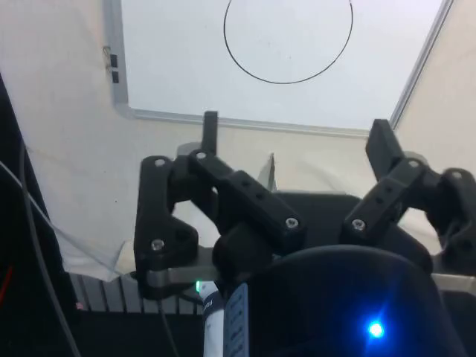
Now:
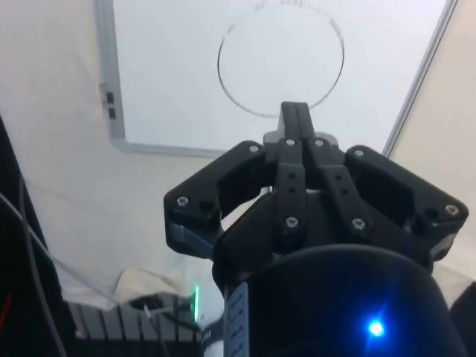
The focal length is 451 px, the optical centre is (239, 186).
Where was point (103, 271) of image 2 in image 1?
[105, 242]
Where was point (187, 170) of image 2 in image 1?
[191, 139]
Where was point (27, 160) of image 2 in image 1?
[29, 125]
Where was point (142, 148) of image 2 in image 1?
[145, 114]
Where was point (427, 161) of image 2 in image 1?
[433, 132]
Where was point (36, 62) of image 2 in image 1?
[38, 21]
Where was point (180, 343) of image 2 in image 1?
[181, 315]
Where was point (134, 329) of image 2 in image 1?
[135, 301]
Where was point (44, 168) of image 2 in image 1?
[46, 134]
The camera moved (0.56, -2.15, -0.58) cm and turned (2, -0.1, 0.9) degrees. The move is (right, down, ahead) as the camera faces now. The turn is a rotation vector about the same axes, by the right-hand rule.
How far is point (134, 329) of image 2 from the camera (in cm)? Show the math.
Match in image 1: (135, 301)
Lens distortion: small
Without the rotation = (135, 301) rotated by (-2, 0.1, -0.9) degrees = (137, 320)
Shift in y = 320 − 329 = -9 px, too small to triangulate
Depth by eye ≈ 102.2 cm
